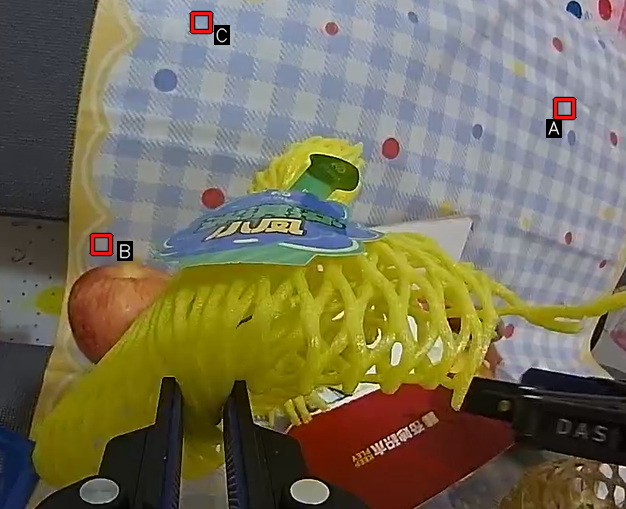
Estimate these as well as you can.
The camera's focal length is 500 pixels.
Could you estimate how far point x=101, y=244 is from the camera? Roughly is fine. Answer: The camera is 0.32 meters from point x=101, y=244.
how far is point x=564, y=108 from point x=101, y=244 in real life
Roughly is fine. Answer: Somewhere around 0.43 meters.
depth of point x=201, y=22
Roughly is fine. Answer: 0.29 meters from the camera.
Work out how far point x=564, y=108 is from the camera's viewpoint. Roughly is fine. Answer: Depth: 0.42 meters.
